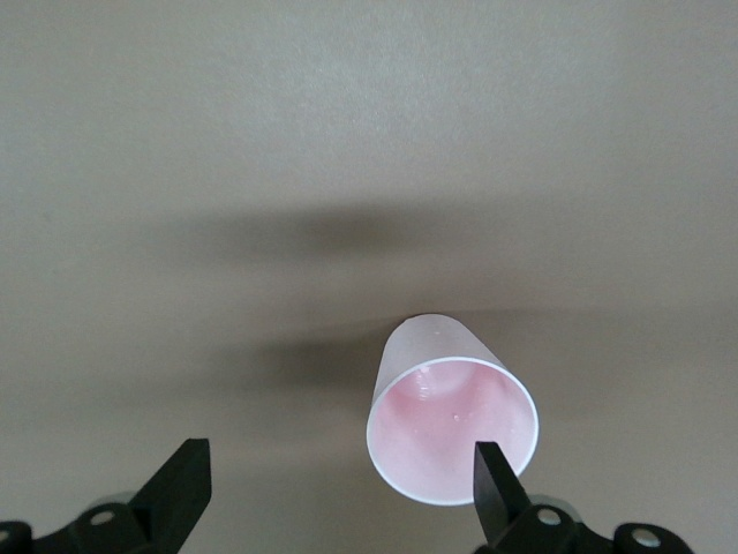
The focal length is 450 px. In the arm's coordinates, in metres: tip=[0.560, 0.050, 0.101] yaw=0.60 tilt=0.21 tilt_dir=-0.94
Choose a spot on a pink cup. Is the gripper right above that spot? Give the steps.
Pink cup: pixel (446, 395)
Where the gripper would land: (353, 330)
Offset right in the image ~ 0.056 m
Offset up in the image ~ -0.042 m
Image right, in the arm's axes = (cos(yaw), sin(yaw)) = (cos(0.60), sin(0.60)) = (0.825, 0.565)
Image up, in the arm's axes = (-sin(yaw), cos(yaw)) = (-0.565, 0.825)
Move = offset right * image right + offset up * image up = 0.056 * (0.825, 0.565) + (-0.042) * (-0.565, 0.825) = (0.070, -0.003) m
Target = tip + move = (0.560, 0.050) + (0.070, -0.003) = (0.630, 0.047) m
Length of the move = sqrt(0.070**2 + (-0.003)**2) = 0.070 m
Lined up (within 0.02 m)? 0.070 >= 0.02, so no
